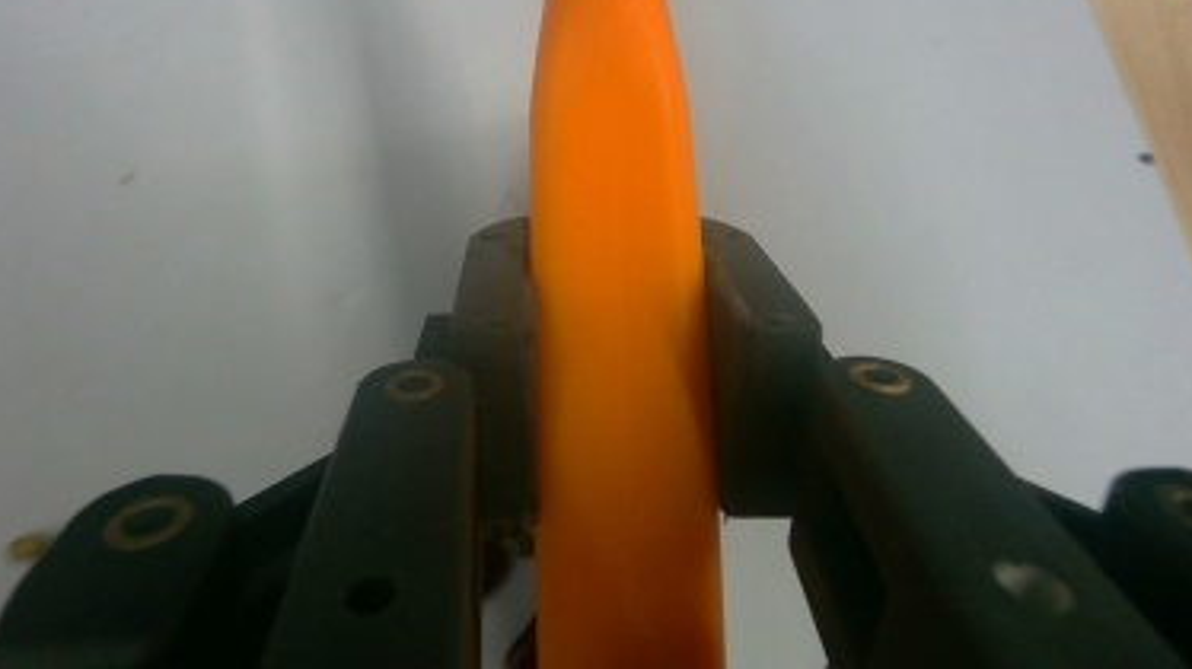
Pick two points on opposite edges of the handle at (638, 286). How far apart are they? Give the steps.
True span ≈ 2.1 cm
Endpoints: (537, 288), (703, 285)
Span in pixels = √((703 − 537)² + (288 − 285)²) = 166 px
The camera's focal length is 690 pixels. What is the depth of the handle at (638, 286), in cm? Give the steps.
Depth = focal length × true span ÷ span in pixels = 690 × 2.1 ÷ 166 = 8.7 cm
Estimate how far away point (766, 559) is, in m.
0.151
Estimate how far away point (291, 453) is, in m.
0.128
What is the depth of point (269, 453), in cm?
12.7
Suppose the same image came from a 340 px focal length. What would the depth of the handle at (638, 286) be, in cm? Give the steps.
Depth = focal length × true span ÷ span in pixels = 340 × 2.1 ÷ 166 = 4.3 cm
